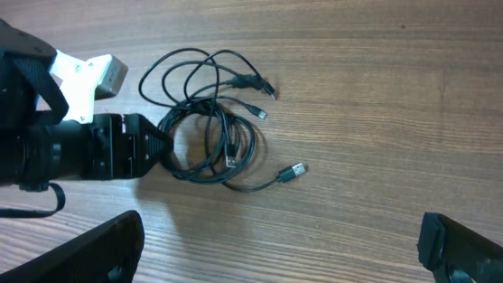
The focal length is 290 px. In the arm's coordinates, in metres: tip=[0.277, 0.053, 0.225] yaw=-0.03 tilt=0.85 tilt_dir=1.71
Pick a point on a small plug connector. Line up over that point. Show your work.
Small plug connector: at (293, 171)
Going straight down, the gripper lands at: (329, 239)
Offset right in the picture ≈ -0.037 m
Offset up in the picture ≈ 0.074 m
Picture right, in the arm's axes = (cos(yaw), sin(yaw)) = (cos(-0.03), sin(-0.03)) = (1.000, -0.030)
Picture up, in the arm's axes = (-sin(yaw), cos(yaw)) = (0.030, 1.000)
Move = offset right · picture right + offset up · picture up = -0.037 · (1.000, -0.030) + 0.074 · (0.030, 1.000) = (-0.035, 0.075) m
Target = tip + move = (0.277, 0.053) + (-0.035, 0.075) = (0.242, 0.128) m
Distance to move = √((-0.035)² + 0.075²) = 0.083 m
Lined up before the move (within 0.02 m)? 0.083 ≥ 0.02, so no
